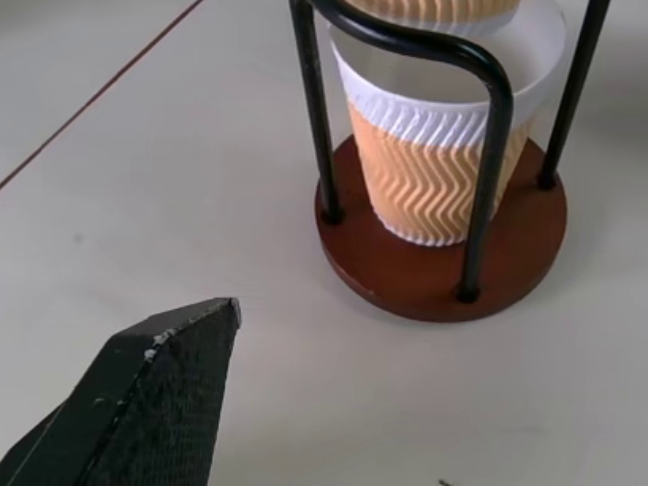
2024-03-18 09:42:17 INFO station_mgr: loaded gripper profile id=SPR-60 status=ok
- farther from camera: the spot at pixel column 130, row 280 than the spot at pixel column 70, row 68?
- nope
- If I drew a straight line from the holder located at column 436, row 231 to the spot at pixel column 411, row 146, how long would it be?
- I get 0.051 m.
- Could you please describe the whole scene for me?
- A black metal rack with a round reddish-brown base stands on a pale surface, holding white cups with ridged tan bands. A dark gripper finger reaches in from the lower left. A thin reddish-brown line crosses the upper left corner.
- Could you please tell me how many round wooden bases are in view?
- Just one.
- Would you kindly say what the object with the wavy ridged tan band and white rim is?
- A disposable cup.
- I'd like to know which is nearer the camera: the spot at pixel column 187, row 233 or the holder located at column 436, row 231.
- That would be the holder located at column 436, row 231.
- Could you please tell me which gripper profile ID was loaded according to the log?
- SPR-60
